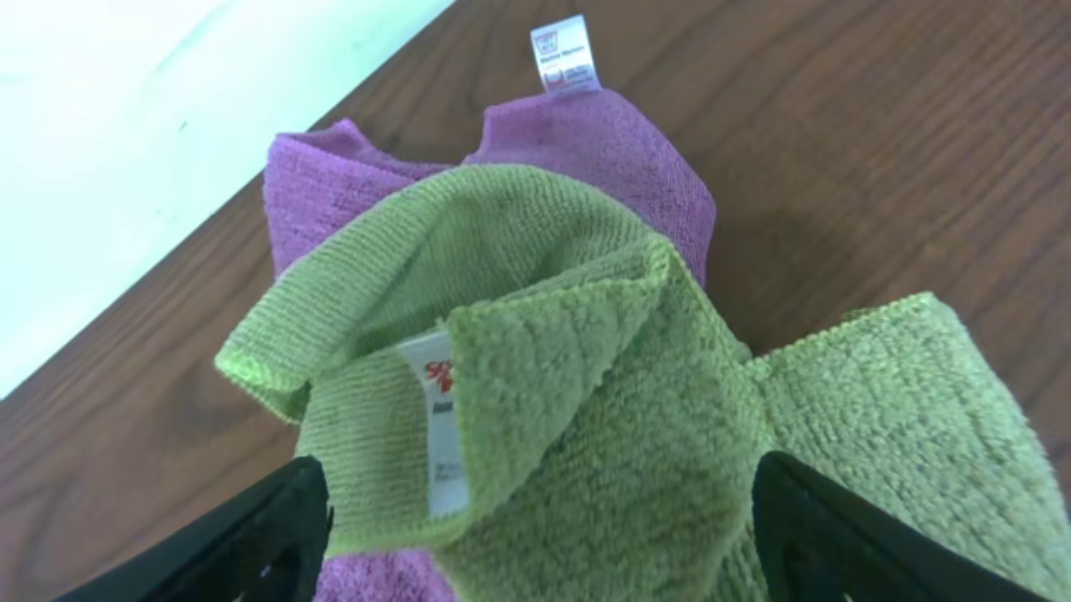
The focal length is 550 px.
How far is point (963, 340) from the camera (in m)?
0.117
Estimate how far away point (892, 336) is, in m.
0.117
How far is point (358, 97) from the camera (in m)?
0.267
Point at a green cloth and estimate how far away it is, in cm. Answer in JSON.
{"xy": [626, 412], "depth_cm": 10.8}
